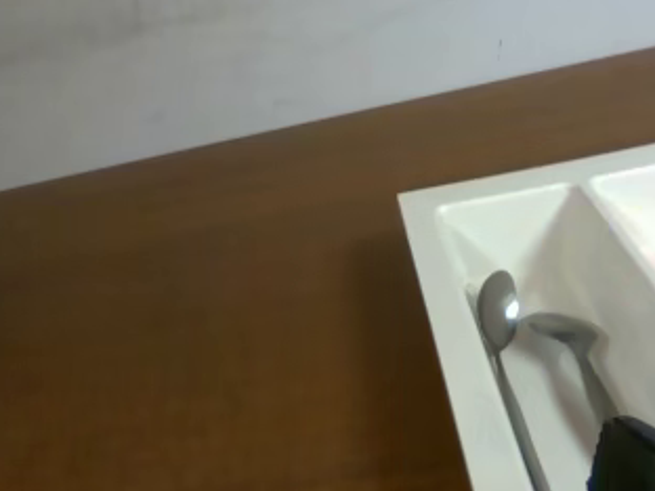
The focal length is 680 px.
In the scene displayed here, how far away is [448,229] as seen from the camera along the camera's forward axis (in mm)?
368

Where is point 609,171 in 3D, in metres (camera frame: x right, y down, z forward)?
(0.145, -0.039, 0.362)

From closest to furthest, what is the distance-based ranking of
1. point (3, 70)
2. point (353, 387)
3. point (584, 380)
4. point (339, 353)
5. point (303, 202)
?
point (584, 380)
point (353, 387)
point (339, 353)
point (303, 202)
point (3, 70)

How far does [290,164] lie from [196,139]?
11.8cm

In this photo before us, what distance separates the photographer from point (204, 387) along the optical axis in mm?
359

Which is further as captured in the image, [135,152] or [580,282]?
[135,152]

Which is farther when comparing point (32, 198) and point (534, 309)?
point (32, 198)

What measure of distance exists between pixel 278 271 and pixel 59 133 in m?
0.306

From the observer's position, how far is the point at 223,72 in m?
0.593

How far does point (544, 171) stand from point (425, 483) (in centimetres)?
18.0

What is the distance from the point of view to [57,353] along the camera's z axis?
16.08 inches

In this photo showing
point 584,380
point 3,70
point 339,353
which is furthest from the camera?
point 3,70

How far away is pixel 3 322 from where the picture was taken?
450mm

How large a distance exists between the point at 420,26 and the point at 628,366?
367mm

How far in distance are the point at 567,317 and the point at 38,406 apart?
0.284m

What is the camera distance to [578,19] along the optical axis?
58.3cm

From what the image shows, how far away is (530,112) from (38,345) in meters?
0.399

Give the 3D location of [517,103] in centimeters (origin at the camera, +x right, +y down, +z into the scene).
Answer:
(15.3, -11.6, 56.3)

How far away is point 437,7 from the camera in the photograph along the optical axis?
573mm

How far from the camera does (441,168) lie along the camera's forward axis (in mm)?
500

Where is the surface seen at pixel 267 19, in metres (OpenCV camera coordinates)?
(-0.051, -0.192, 0.571)

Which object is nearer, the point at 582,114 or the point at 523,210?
the point at 523,210

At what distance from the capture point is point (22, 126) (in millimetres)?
609
